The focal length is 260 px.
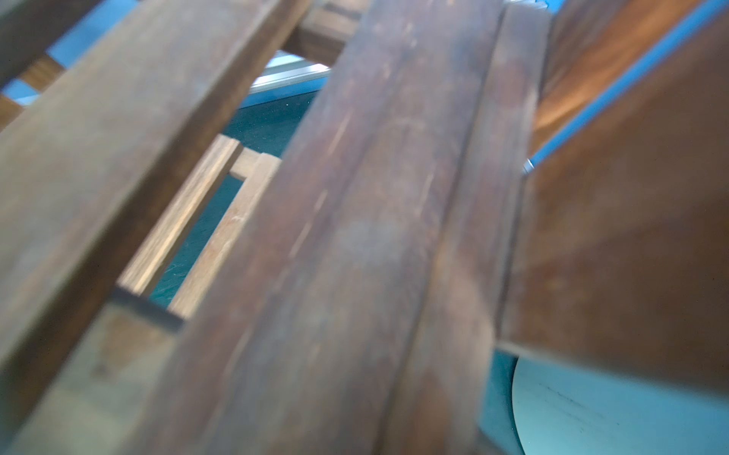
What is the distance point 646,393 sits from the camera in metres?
0.169

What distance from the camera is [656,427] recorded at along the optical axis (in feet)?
0.529

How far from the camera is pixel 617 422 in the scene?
7.08 inches

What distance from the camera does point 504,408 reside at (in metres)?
0.264

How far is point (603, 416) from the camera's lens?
0.189 m
